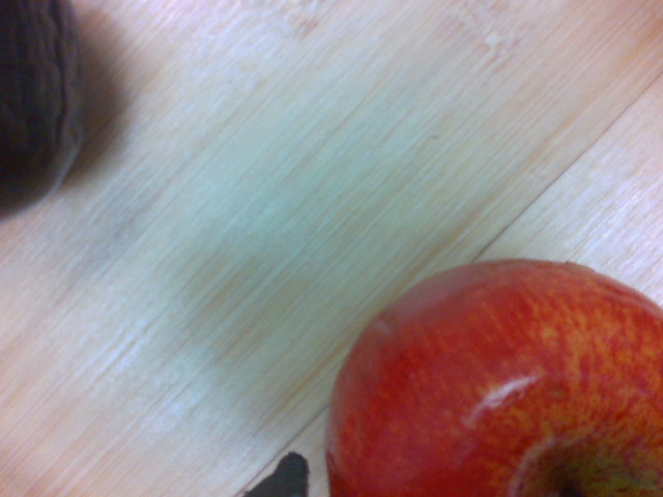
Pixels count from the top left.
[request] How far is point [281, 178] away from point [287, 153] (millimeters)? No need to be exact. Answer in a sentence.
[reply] It's about 6 mm.
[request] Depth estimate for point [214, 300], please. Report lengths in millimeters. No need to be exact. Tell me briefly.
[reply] 151 mm.
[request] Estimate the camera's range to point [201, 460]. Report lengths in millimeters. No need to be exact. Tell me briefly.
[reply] Around 154 mm.
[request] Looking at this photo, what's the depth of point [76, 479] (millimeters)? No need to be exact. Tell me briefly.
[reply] Looks like 154 mm.
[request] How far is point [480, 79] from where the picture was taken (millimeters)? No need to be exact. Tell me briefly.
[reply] 144 mm or so.
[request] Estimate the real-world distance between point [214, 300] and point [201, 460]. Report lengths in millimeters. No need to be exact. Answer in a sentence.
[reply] They're about 39 mm apart.
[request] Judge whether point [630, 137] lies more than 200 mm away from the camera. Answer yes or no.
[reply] no
